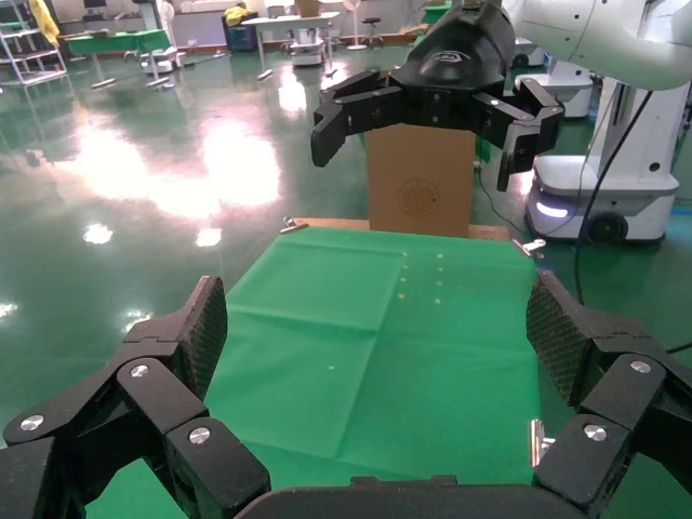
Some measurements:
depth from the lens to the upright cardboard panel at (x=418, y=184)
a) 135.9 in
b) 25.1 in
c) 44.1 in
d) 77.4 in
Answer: d
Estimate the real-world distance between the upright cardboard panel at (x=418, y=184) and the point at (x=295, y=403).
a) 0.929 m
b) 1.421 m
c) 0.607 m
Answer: b
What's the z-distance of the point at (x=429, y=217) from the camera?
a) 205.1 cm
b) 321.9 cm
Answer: a
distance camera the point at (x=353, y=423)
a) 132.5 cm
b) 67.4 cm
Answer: b
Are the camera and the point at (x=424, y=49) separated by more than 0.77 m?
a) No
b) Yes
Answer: a
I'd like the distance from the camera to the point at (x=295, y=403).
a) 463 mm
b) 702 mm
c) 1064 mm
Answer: b
